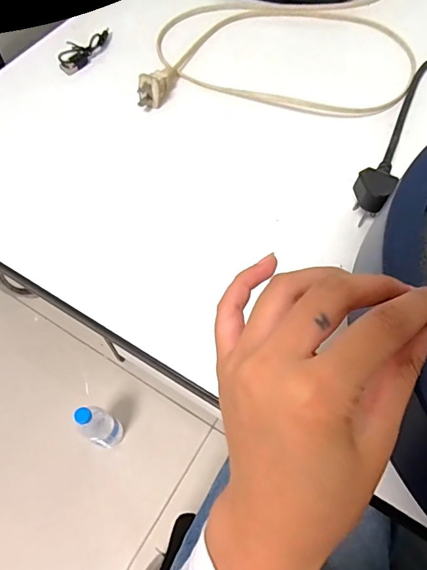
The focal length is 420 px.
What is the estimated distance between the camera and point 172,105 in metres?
0.390

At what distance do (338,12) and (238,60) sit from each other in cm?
14.0

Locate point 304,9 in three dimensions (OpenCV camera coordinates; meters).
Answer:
(0.102, -0.307, 0.467)

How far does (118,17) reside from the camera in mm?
449

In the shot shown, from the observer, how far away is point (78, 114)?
38.1 centimetres

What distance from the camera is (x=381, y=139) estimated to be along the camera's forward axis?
353 mm

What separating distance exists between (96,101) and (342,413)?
362 millimetres

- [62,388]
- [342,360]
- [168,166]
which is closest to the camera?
[342,360]

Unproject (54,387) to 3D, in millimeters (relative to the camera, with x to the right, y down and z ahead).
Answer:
(-430, 276, 1128)

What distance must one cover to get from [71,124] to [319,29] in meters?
0.287

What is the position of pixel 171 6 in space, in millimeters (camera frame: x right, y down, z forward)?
(-46, -303, 457)

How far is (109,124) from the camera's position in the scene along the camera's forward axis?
0.378 metres

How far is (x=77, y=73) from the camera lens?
1.334ft

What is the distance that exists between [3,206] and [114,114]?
12.9 cm

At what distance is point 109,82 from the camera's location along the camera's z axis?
0.401 m

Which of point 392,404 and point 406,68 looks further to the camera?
point 406,68

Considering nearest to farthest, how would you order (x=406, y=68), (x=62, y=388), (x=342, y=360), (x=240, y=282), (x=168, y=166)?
(x=342, y=360) < (x=240, y=282) < (x=168, y=166) < (x=406, y=68) < (x=62, y=388)

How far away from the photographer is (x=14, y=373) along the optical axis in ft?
3.645

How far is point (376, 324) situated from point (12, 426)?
1.101 meters

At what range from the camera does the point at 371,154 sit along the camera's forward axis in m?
0.344

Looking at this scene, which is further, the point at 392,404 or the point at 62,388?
the point at 62,388

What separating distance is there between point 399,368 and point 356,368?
1.33 inches

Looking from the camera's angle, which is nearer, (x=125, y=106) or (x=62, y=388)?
(x=125, y=106)
